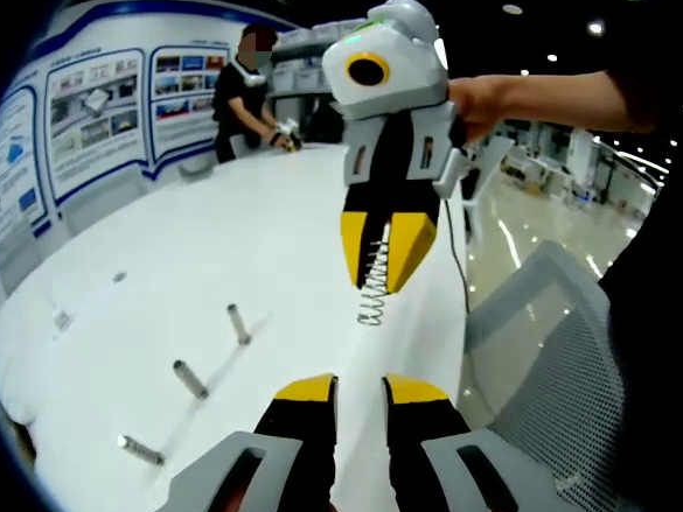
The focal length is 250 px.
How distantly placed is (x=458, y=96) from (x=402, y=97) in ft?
0.173

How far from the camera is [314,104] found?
3524mm

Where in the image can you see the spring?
(374, 295)

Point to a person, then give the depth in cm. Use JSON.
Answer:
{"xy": [249, 91], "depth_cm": 117.4}

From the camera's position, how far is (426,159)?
137 millimetres

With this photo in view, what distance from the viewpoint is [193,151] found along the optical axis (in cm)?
195.7

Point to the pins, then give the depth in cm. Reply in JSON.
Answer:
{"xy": [189, 379], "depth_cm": 18.1}

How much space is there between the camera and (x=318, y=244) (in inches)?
18.10

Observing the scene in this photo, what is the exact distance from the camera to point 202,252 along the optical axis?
430mm

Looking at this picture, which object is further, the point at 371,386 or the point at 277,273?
the point at 277,273

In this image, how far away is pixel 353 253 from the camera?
0.495 feet

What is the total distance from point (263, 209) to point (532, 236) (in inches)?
115.69

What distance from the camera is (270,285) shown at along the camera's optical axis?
1.179 feet

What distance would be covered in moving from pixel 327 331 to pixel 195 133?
8.228ft

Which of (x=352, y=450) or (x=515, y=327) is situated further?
(x=515, y=327)

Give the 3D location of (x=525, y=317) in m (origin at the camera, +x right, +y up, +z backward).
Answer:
(0.210, -0.070, -0.219)

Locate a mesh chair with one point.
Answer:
(562, 371)

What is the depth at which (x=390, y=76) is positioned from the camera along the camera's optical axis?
11.9cm

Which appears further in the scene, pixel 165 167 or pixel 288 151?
pixel 165 167

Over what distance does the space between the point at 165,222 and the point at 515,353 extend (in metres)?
0.790

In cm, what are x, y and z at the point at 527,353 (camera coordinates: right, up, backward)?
(19.8, -10.6, -19.6)
